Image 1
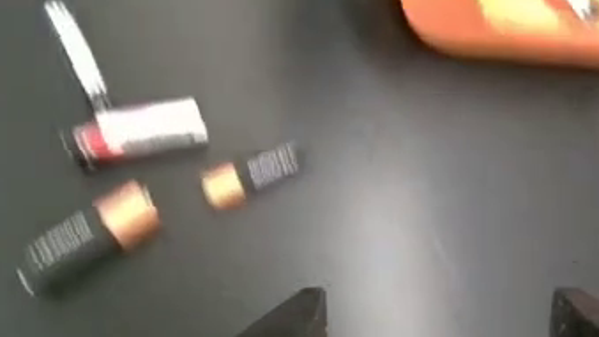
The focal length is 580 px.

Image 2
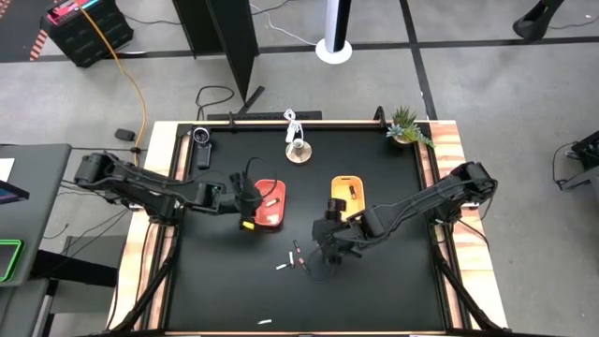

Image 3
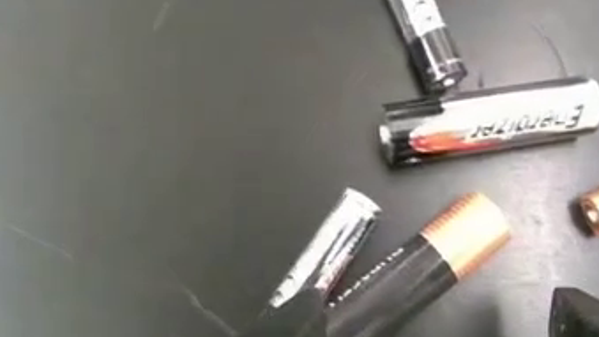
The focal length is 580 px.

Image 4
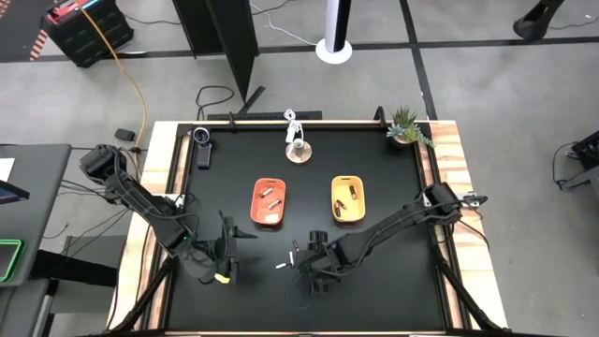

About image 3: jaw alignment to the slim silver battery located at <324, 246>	Left: 23mm; up: 3mm.
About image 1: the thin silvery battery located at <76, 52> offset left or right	Left: 128mm.
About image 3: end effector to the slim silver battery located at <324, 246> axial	24mm.
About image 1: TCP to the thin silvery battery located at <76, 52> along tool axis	134mm.
